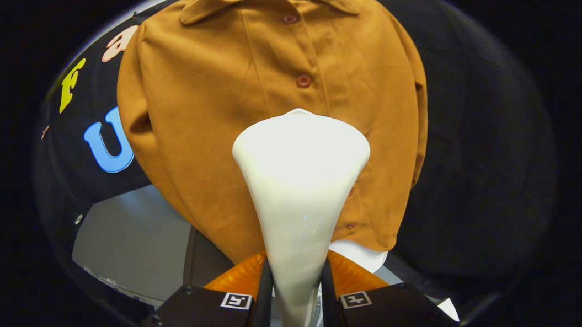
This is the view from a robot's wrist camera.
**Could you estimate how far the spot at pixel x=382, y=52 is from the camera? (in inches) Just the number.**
6.7

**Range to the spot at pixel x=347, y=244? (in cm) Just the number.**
28.9

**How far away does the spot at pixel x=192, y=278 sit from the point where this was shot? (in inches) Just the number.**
5.7

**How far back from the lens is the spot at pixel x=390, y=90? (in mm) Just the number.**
193

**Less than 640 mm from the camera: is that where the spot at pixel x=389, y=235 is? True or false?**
true

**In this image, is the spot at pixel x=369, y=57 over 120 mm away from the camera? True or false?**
true

